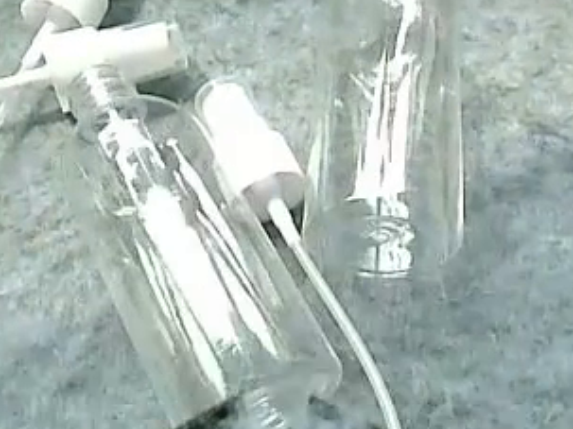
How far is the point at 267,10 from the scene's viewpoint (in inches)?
11.65

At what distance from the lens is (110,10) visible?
29.6cm

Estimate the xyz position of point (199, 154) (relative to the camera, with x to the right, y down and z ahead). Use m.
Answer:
(-0.024, -0.016, 0.234)

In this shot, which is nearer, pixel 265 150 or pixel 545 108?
pixel 265 150

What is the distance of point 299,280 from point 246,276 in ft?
0.098

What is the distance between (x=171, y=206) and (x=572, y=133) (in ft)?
0.428

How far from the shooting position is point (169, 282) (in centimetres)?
20.7

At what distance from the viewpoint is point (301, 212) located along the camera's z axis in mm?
247

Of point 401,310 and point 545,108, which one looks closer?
point 401,310

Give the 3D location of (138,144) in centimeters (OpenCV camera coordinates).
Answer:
(-3.9, -1.8, 22.7)

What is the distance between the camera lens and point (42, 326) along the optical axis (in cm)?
23.1

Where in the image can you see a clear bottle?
(195, 256)

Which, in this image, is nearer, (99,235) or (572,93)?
(99,235)

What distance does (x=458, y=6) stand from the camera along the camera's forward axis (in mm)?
297

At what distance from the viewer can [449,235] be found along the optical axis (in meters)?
0.236

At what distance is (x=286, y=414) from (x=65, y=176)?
0.156m

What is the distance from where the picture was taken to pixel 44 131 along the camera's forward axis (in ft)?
0.878
